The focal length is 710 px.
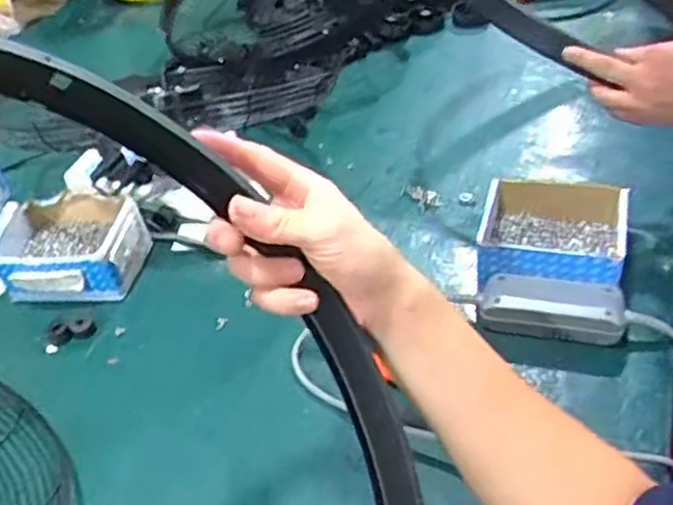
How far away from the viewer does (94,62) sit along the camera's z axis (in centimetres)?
142.3

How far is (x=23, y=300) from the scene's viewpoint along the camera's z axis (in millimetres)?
781

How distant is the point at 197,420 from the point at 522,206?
1.272ft

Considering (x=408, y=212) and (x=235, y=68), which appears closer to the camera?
(x=408, y=212)

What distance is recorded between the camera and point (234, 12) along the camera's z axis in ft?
4.437

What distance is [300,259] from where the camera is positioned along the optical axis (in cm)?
42.2

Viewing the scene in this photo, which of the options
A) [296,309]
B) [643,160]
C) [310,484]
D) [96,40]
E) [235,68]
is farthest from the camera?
[96,40]

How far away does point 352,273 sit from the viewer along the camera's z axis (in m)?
0.413

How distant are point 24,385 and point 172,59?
0.651 meters

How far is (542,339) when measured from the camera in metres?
0.660

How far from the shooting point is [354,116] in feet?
3.305

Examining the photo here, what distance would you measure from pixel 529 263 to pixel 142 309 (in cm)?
41.0

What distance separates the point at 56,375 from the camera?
2.287ft

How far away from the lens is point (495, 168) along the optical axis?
2.916ft

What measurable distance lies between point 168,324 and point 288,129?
356 mm

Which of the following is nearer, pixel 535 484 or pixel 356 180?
pixel 535 484

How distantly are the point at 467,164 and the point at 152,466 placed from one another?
529 mm

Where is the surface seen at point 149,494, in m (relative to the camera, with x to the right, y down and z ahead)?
(-0.161, 0.208, 0.598)

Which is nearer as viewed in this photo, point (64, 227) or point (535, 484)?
point (535, 484)

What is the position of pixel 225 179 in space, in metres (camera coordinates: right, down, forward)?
(-0.065, -0.042, 0.409)

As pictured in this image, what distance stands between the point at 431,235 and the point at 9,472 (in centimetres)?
48.5

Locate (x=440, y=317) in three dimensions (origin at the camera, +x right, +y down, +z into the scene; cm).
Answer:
(6.4, 4.0, 43.7)

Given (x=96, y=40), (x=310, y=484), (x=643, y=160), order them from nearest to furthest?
(x=310, y=484) → (x=643, y=160) → (x=96, y=40)
